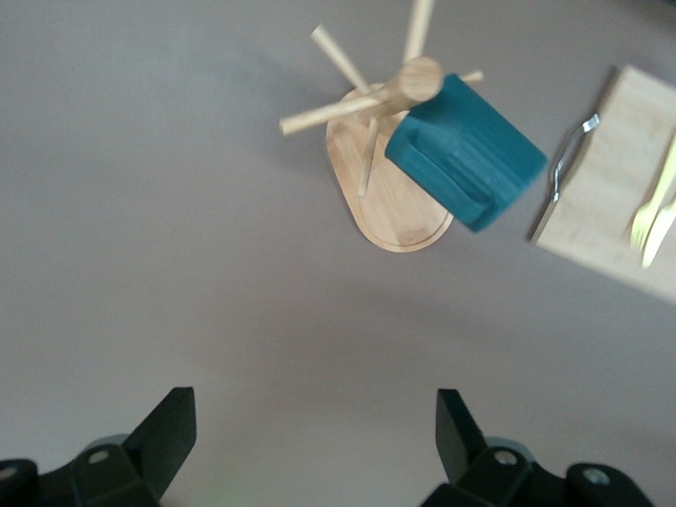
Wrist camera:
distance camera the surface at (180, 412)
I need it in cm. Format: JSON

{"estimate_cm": 13.8}

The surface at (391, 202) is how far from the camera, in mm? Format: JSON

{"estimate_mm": 532}

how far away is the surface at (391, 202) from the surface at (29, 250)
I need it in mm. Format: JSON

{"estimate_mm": 476}

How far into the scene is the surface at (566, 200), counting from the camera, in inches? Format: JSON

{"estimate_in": 21.1}

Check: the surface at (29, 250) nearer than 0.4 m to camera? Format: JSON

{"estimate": false}

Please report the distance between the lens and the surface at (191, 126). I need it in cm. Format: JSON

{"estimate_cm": 50.3}

